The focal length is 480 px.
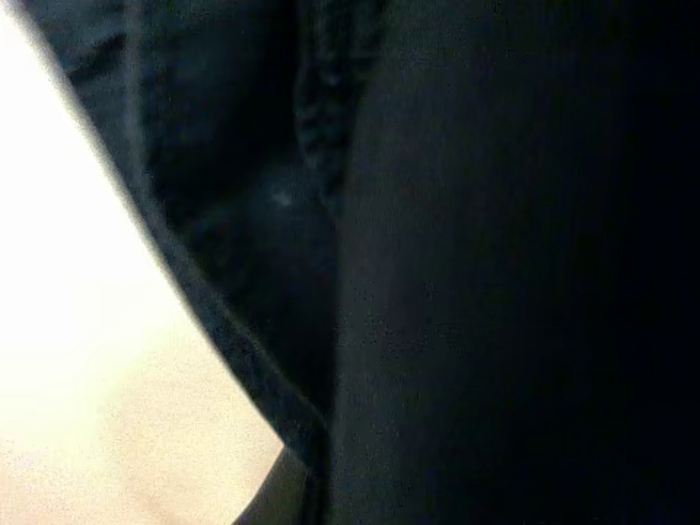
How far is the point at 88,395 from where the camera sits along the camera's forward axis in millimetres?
159

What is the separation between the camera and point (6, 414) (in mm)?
155

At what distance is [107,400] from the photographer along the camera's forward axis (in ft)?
0.530

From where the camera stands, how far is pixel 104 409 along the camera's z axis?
0.162 metres

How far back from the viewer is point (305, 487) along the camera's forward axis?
0.063 metres
